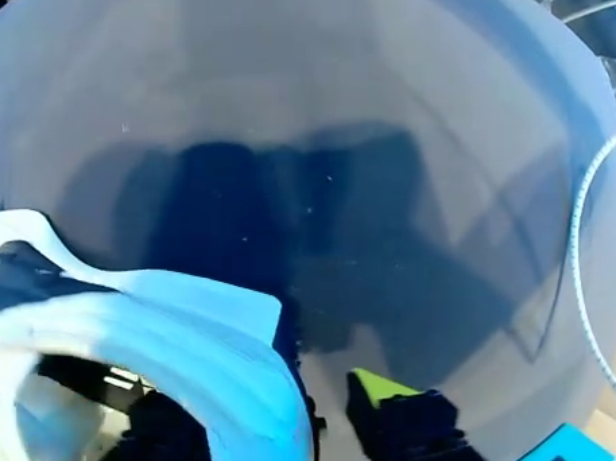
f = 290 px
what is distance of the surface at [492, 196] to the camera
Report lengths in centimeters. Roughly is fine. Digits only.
17
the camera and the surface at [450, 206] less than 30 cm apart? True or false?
True
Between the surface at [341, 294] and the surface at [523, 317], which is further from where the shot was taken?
surface at [523, 317]
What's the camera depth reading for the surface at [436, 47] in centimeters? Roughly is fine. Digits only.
16
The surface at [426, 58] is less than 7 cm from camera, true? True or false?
False
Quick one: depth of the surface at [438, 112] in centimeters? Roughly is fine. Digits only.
16
